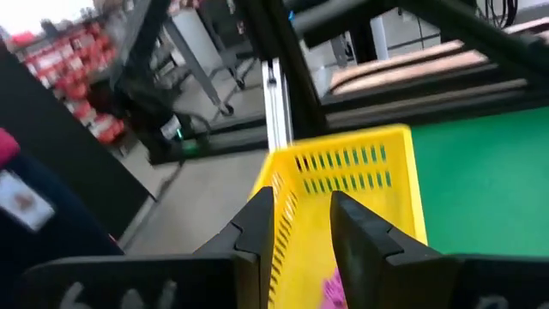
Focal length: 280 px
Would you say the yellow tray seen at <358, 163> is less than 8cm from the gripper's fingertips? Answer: No
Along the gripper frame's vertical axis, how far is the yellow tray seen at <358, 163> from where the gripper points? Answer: 2.6cm down
